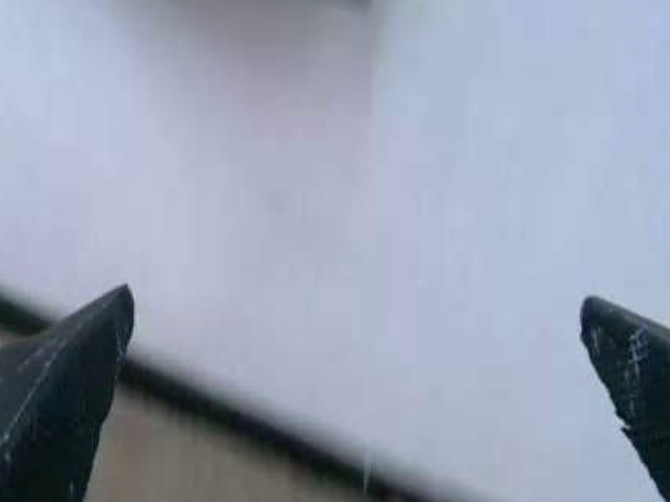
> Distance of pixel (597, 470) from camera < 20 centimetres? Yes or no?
no
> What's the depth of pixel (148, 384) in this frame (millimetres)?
about 565 millimetres
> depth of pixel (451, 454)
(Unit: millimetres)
about 502 millimetres
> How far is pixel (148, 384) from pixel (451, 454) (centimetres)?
about 34.1 centimetres
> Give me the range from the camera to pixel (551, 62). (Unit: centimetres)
about 33.7 centimetres
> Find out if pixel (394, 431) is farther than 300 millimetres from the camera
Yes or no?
yes
